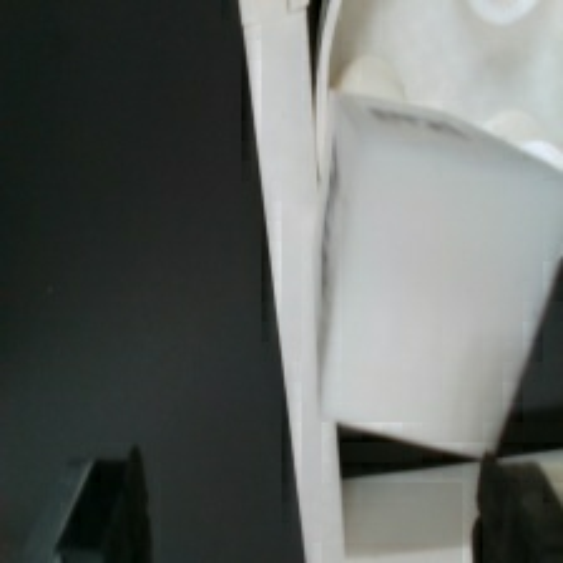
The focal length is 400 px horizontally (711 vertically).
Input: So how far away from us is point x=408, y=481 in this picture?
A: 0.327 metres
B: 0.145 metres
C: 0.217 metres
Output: C
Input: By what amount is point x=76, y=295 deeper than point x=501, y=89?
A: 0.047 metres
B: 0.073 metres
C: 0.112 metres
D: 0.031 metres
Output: A
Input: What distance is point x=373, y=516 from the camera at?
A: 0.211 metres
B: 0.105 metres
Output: A
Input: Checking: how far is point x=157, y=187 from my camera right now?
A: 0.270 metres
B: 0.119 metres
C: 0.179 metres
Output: C
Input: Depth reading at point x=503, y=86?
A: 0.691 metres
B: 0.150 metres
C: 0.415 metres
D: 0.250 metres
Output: B
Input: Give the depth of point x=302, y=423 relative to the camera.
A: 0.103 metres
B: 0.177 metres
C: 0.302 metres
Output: B
